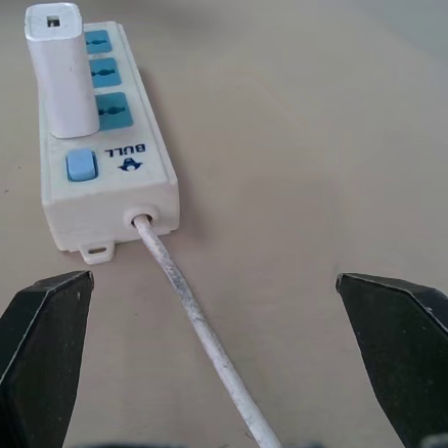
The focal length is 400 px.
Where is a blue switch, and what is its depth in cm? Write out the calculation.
Pixel: (80, 166)
Edge pixels: (65, 167), (96, 163)
Apparent size = sqrt((96 - 65)**2 + (167 - 163)**2) = 31 px
Physical size ~ 1.3 cm
Distance from the camera = focal length * physical size / apparent size = 400 * 1.3 / 31 = 16.8 cm
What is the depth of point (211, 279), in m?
0.193
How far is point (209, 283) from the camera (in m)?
0.191
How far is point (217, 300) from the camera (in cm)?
18.5
